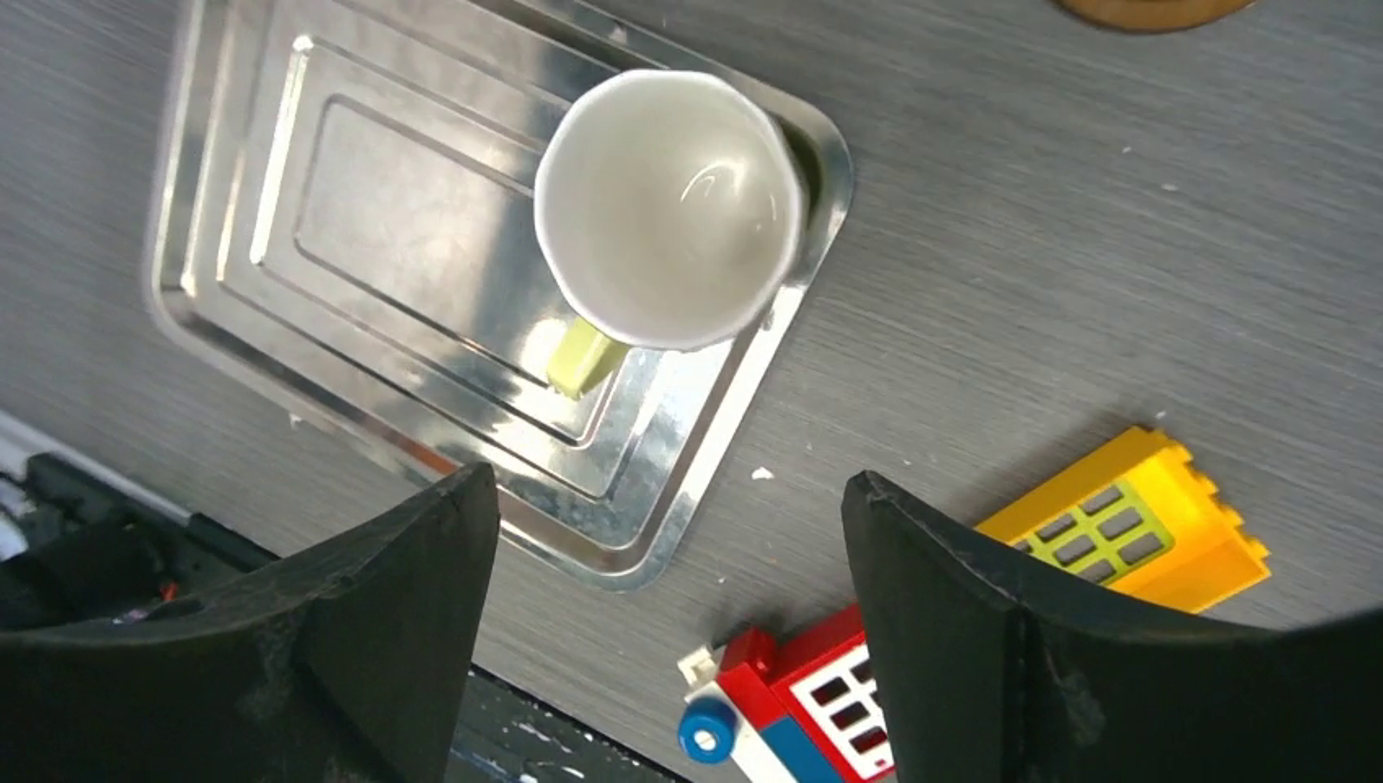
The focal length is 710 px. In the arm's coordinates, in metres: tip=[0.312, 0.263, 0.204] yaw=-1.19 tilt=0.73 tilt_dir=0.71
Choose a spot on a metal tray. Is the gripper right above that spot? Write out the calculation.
Metal tray: at (353, 284)
Going straight down, the gripper lands at: (787, 364)
Gap right in the picture ≈ -0.235 m
Gap up in the picture ≈ 0.036 m
Picture right, in the arm's axes = (cos(yaw), sin(yaw)) = (cos(-1.19), sin(-1.19)) = (0.372, -0.928)
Picture up, in the arm's axes = (-sin(yaw), cos(yaw)) = (0.928, 0.372)
Move = gap right · picture right + gap up · picture up = -0.235 · (0.372, -0.928) + 0.036 · (0.928, 0.372) = (-0.054, 0.231) m
New position = tip + move = (0.312, 0.263) + (-0.054, 0.231) = (0.258, 0.494) m
Distance to move = √((-0.054)² + 0.231²) = 0.237 m
Lined up (within 0.02 m)? 0.237 ≥ 0.02, so no
